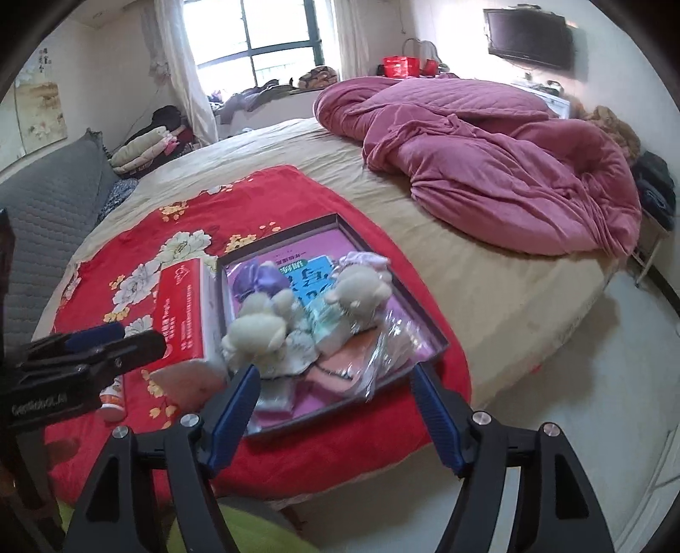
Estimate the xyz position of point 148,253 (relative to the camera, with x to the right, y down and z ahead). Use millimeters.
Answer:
(-474, -111, 524)

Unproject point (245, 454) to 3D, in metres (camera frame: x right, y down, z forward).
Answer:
(-0.092, 0.158, 0.218)

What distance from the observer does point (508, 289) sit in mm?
326

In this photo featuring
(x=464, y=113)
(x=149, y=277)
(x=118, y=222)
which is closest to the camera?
(x=149, y=277)

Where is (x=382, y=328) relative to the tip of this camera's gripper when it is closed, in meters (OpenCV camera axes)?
(0.043, -0.007, 0.122)

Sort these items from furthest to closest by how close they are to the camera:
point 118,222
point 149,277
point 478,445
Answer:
point 118,222 > point 149,277 > point 478,445

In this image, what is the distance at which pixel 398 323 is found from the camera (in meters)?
0.26

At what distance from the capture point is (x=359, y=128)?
781mm

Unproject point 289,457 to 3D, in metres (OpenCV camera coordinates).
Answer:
(-0.047, 0.158, 0.221)

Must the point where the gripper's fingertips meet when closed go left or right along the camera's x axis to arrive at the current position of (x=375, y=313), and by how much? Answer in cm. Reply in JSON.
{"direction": "right", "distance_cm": 3.5}

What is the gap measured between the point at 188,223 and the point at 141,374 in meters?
0.44

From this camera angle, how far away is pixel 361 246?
0.39 meters

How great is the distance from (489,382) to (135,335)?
358 mm

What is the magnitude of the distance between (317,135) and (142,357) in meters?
1.24

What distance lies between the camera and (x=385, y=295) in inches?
9.09

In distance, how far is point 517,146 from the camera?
1.214 ft

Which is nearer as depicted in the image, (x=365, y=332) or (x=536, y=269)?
(x=365, y=332)

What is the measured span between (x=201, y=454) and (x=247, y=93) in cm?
318.8

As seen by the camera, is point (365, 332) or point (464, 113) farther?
point (464, 113)

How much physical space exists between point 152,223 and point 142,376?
516 millimetres

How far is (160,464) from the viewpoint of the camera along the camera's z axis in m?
0.06

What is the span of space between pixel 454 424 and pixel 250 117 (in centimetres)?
310.8

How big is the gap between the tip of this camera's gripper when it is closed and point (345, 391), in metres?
0.10

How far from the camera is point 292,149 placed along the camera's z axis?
92.7 cm

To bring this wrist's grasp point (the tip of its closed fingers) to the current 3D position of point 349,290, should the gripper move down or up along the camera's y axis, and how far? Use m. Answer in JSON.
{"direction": "up", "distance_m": 0.043}

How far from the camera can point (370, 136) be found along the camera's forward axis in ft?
2.02

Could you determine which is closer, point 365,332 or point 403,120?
point 365,332
